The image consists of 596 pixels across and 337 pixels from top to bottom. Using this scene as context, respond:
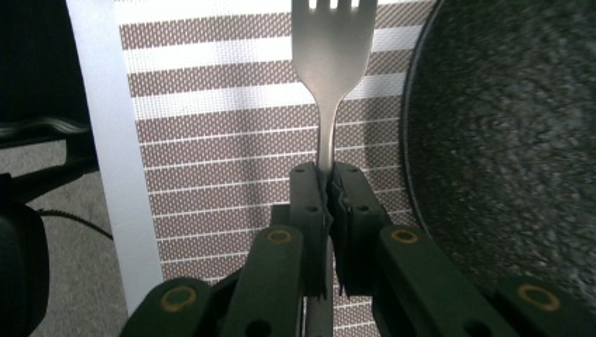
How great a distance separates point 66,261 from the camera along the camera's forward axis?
2.620ft

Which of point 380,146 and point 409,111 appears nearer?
point 409,111

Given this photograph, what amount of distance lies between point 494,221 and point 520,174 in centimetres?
2.9

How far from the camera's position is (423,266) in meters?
0.059

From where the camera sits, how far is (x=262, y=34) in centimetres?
15.1

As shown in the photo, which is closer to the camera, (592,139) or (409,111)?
(409,111)

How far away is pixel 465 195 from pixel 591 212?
0.073m

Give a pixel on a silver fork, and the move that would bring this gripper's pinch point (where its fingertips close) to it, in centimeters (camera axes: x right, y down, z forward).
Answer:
(333, 63), offset (0.3, -3.9, -1.6)

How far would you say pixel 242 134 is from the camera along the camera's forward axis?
15.7 cm

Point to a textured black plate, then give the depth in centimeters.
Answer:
(506, 141), 15.8 centimeters

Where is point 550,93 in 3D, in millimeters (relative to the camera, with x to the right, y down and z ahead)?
(131, -39, 157)

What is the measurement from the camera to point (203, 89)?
0.500 ft

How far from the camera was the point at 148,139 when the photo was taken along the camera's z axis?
0.155 metres

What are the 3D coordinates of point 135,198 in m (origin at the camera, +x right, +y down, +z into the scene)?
(-0.085, 0.016, 0.159)

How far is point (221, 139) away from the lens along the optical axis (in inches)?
6.19

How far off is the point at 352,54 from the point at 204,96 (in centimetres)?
8.6

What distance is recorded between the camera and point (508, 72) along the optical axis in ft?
0.497

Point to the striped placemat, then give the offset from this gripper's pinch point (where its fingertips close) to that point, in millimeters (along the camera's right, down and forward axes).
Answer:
[211, 141], offset (-53, -21, 45)
